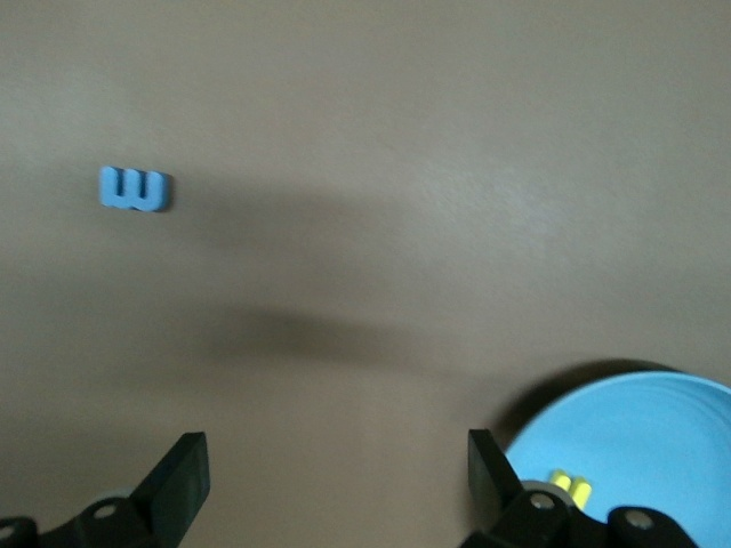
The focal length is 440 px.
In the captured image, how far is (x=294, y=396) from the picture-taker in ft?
0.945

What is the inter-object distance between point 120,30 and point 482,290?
0.266m

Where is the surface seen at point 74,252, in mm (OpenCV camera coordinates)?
(-184, -14, 275)

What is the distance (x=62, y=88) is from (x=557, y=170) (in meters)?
0.301

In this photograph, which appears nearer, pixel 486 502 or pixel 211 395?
pixel 486 502

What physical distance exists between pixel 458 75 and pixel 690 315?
210 mm

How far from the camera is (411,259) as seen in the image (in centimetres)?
27.5

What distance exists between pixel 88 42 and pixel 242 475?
28.6cm

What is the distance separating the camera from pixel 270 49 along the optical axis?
25.7 cm

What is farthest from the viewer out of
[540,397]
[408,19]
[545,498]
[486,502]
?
[540,397]

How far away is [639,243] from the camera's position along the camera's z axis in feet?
0.893

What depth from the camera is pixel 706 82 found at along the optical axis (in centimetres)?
25.8

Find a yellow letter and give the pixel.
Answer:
[575,489]

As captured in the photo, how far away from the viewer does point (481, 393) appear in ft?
0.941

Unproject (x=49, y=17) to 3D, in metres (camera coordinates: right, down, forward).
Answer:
(-0.185, -0.150, 0.255)

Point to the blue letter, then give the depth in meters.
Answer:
(136, 191), 0.262 meters

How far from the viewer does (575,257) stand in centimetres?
27.4

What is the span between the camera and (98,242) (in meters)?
0.274

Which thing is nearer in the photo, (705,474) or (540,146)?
(540,146)
